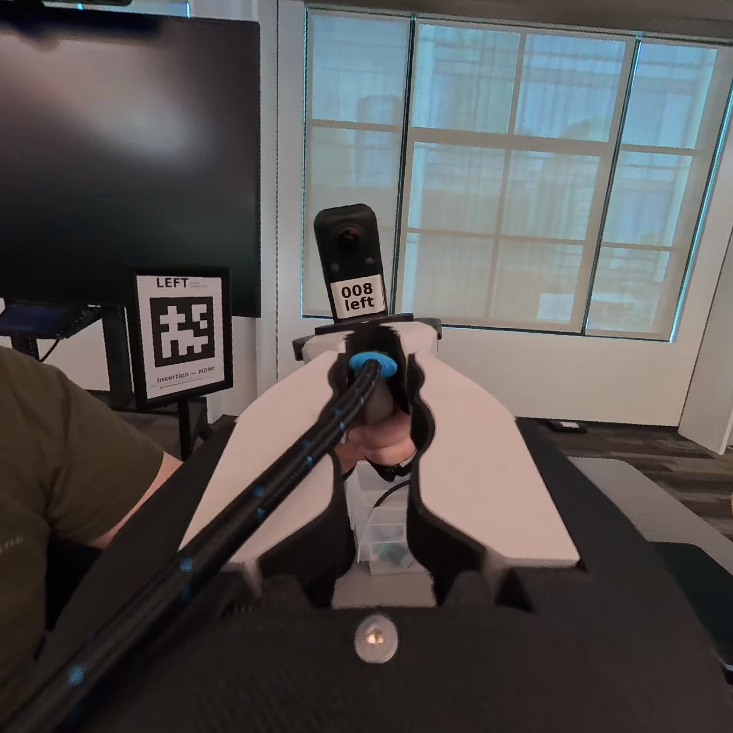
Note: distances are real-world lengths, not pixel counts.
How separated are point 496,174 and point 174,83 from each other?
7.242ft

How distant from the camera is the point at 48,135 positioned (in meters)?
1.370

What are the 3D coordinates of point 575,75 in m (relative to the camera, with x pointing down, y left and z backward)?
(-2.010, -1.449, -2.597)

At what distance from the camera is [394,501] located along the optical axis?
594 millimetres

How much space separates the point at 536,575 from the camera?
5.9 centimetres

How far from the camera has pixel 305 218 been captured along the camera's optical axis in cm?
286.8

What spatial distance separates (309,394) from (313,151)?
312.0 cm

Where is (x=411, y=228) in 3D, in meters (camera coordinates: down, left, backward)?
(-1.042, -0.347, -2.867)

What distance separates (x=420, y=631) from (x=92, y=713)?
1.63 inches

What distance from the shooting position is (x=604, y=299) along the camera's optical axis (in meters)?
2.917

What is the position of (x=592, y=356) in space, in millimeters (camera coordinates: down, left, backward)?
(-79, -1827, -2958)

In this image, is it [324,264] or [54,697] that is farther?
[324,264]

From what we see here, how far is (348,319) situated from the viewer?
30.2 cm

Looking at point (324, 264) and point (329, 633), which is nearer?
point (329, 633)

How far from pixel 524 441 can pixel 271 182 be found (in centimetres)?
298.0

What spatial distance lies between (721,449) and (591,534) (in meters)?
3.683

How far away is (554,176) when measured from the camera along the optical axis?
2749mm

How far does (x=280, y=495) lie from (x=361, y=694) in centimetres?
3.7

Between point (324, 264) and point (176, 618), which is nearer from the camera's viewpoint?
point (176, 618)

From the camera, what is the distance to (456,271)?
2.921 metres

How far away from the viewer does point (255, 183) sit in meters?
1.380
